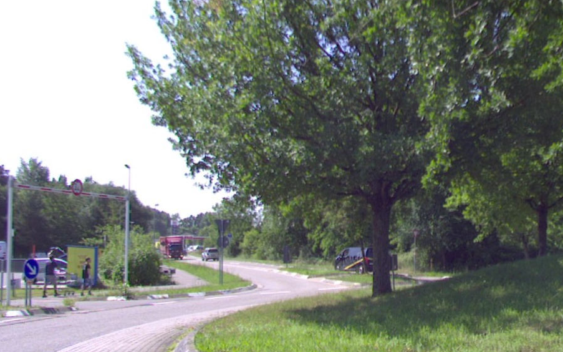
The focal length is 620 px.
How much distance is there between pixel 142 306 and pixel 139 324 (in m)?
6.71

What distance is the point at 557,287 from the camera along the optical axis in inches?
361

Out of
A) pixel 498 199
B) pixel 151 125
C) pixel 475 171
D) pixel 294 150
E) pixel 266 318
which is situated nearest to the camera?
pixel 294 150

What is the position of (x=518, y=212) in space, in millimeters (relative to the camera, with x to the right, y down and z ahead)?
(8678, 1291, 21782)

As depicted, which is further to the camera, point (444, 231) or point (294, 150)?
point (444, 231)

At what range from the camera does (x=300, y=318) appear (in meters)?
12.0

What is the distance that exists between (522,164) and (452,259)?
29807 mm

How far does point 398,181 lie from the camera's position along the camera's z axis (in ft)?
42.1

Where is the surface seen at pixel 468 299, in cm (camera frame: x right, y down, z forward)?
(303, 195, 970)

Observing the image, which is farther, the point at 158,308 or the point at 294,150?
the point at 158,308

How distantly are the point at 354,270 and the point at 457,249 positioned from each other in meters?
8.11

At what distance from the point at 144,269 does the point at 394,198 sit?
26.8 m

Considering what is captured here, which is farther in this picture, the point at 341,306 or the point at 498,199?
the point at 498,199

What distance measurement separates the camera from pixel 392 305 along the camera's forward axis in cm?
1144

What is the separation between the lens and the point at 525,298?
350 inches

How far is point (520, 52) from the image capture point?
359 centimetres

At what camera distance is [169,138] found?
44.7ft

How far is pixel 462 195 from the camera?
849 inches

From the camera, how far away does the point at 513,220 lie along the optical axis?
69.5ft

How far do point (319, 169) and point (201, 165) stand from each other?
5890 millimetres

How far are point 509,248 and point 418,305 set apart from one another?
3216cm

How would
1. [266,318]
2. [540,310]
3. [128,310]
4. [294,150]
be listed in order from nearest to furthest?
[540,310]
[294,150]
[266,318]
[128,310]

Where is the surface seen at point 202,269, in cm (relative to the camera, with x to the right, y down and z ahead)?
(-658, 795, 5526)
